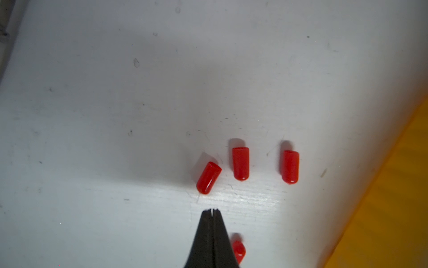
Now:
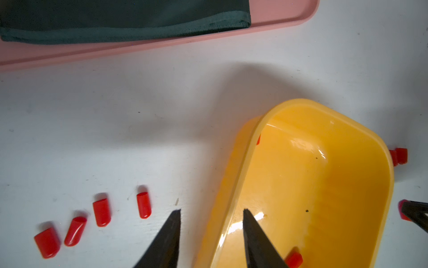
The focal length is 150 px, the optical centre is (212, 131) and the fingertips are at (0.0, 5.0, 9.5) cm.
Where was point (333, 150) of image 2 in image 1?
out of view
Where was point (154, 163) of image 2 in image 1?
[309, 114]
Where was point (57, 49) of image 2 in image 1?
out of view
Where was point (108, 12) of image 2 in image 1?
out of view
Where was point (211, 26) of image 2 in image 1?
out of view
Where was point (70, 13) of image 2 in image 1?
out of view
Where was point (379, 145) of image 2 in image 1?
out of view
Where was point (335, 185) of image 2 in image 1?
out of view
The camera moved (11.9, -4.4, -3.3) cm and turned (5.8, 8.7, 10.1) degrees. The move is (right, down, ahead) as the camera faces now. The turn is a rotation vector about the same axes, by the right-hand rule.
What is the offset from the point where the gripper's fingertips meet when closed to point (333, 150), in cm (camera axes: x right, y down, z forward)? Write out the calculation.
Same point in image 1: out of view, so can't triangulate
Estimated depth: about 18.8 cm
Right of the camera: about 15.3 cm
Down from the camera: about 2.3 cm
From the fingertips = (right, down, depth) - fingertips = (15.3, 2.3, 18.8) - (0.0, 5.0, 9.5) = (15.3, -2.7, 9.3) cm
Between the fingers? no
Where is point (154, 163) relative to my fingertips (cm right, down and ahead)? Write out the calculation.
Same point in image 1: (309, 114)
Lens distortion: small
Corrected for the turn = (309, 114) rotated by (-5.8, -8.7, -10.1) degrees = (276, 117)
Disparity in x = 276 - 154 = 122 px
Pixels from centre = 276 - 212 = 64 px
Depth = (focal length * move right - pixels from centre * move ahead) / disparity = (150 * 11.9 - 64 * (-3.3)) / 122 = (1785 - (-211.2)) / 122 = 1996.2 / 122 = 16.4 cm
Right of the camera: about -6.2 cm
Down from the camera: about 3.2 cm
From the fingertips = (right, down, depth) - fingertips = (-6.2, 3.2, 16.4) - (0.0, 5.0, 9.5) = (-6.2, -1.8, 6.9) cm
Between the fingers? no
